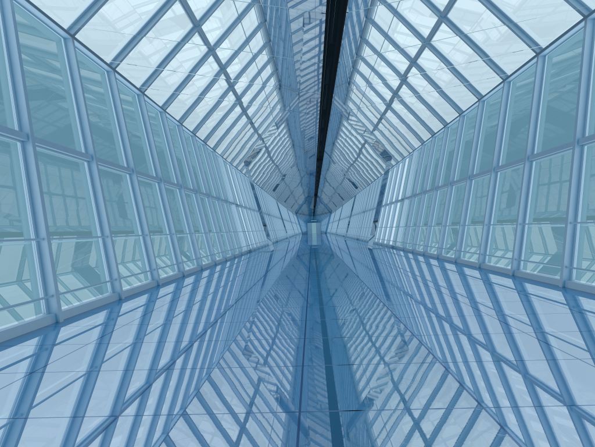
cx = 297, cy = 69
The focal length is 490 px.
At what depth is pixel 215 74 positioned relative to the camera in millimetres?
9919

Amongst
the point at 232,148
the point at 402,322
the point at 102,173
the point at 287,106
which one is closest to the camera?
the point at 402,322

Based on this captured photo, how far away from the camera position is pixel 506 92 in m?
12.6

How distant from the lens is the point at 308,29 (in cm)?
687

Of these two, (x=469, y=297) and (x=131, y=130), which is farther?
(x=131, y=130)

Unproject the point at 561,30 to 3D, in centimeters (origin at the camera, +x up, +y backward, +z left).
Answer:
(75, -939, -503)

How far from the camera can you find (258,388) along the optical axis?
10.3ft

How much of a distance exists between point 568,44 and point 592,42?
111 feet

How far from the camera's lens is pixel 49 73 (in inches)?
1502

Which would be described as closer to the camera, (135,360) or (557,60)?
(135,360)

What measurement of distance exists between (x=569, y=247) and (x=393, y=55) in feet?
13.4

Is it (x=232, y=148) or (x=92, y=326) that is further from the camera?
(x=232, y=148)

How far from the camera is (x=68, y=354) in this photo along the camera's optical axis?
419cm

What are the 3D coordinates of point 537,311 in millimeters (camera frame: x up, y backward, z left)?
(-2738, -5594, -2732)

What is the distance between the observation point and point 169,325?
5.38 meters

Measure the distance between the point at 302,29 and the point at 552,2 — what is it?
403 cm

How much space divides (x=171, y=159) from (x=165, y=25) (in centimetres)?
763

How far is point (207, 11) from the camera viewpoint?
270 inches

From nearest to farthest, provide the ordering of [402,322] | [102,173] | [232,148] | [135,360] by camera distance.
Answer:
[135,360], [402,322], [232,148], [102,173]

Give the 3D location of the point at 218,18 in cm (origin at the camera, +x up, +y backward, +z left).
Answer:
(73, -704, 113)

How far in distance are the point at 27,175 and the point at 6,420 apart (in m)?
4.10

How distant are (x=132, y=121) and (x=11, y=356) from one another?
28.6 m

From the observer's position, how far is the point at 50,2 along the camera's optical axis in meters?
7.54
